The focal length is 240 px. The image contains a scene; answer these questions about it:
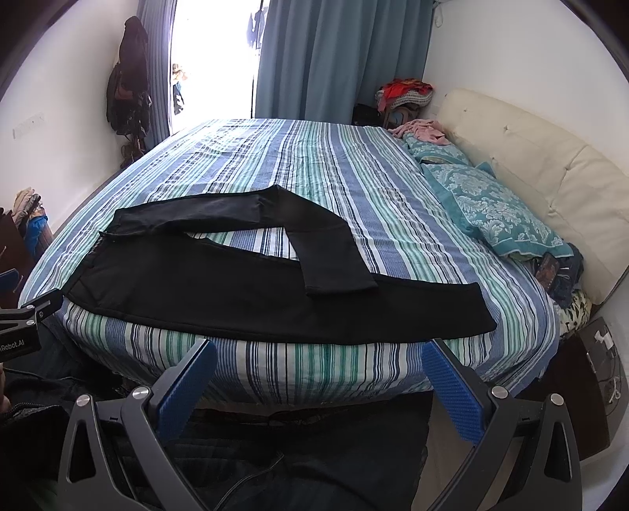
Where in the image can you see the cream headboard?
(550, 157)

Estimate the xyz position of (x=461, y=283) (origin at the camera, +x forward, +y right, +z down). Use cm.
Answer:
(49.0, 33.1, 3.1)

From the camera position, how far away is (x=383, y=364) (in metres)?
0.359

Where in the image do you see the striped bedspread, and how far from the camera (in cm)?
(315, 157), 98.1 cm

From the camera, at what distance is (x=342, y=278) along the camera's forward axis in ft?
1.446

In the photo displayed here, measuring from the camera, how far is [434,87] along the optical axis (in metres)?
1.645

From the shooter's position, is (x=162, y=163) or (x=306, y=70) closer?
(x=162, y=163)

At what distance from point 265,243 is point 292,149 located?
726mm

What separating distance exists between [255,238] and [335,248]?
17.8cm

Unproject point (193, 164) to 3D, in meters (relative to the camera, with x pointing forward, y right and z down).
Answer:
(0.828, -0.511, -0.435)

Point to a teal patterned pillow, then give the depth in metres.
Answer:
(495, 208), 0.613 metres

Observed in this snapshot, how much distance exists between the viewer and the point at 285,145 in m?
1.073

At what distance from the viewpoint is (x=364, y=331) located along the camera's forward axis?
14.67 inches

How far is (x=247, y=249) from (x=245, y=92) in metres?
2.965

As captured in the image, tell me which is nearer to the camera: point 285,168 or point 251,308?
point 251,308

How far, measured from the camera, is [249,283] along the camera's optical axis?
413 mm

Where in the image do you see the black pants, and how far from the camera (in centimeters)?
(219, 295), 38.5 centimeters

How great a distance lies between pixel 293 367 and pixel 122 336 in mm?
299

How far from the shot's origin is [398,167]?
102.6 centimetres

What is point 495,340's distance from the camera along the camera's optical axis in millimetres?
393

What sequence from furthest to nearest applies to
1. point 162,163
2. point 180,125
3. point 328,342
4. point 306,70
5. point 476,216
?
point 180,125 > point 306,70 > point 162,163 > point 476,216 > point 328,342
